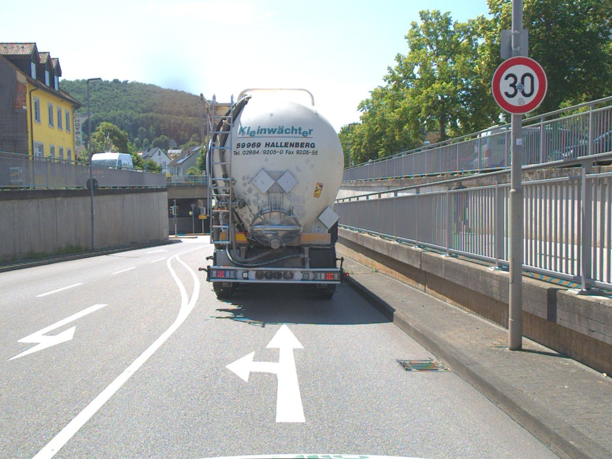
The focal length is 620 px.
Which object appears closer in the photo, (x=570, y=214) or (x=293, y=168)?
(x=570, y=214)

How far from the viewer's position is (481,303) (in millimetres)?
9334

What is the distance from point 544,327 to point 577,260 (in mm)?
1013

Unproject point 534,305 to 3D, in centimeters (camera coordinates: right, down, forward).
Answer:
(263, 84, 717)

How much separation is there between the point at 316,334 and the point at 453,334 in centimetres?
189

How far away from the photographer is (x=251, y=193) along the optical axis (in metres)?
10.5

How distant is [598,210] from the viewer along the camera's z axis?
6.15 m

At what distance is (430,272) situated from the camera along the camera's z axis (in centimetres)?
1231

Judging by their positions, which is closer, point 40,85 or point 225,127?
point 225,127

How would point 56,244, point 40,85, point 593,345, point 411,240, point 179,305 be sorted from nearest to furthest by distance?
1. point 593,345
2. point 179,305
3. point 411,240
4. point 56,244
5. point 40,85

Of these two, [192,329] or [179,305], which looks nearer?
[192,329]

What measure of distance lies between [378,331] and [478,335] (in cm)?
171

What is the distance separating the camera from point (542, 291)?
22.9 ft

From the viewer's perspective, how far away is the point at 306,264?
11.0 m

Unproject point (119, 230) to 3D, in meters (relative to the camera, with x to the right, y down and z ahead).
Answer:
(-11.47, 0.04, 37.77)

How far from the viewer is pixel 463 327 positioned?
8.37 m

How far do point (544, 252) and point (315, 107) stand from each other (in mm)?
5034

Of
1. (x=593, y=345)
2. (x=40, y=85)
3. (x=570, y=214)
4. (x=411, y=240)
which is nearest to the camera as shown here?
(x=593, y=345)

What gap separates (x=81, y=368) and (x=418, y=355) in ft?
12.5

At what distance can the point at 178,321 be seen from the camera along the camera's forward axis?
9751 mm

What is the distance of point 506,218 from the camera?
335 inches

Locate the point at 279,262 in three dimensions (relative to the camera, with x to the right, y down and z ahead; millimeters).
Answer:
(-460, 563, 10856)

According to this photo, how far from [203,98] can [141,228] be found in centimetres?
3498
